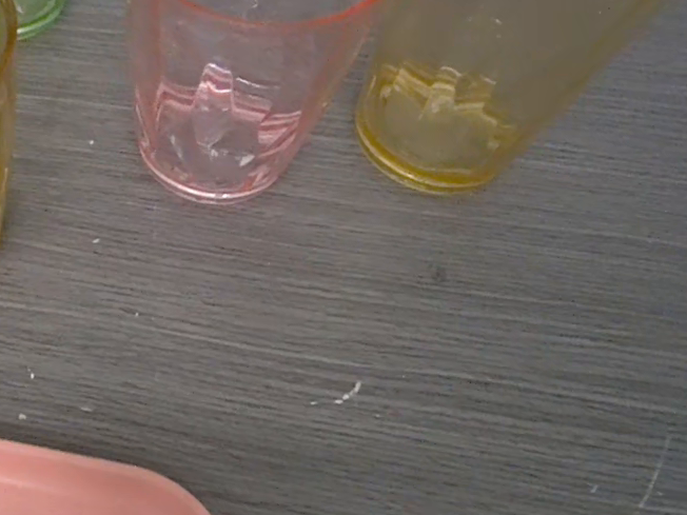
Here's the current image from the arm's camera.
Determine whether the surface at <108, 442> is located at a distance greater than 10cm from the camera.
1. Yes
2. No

1

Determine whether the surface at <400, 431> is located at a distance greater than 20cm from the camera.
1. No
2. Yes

2

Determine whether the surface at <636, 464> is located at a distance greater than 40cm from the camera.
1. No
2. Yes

1

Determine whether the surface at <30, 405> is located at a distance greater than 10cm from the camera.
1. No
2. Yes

2

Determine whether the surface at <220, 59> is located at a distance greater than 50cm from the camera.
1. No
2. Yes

1

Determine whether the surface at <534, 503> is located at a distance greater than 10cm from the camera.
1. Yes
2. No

1

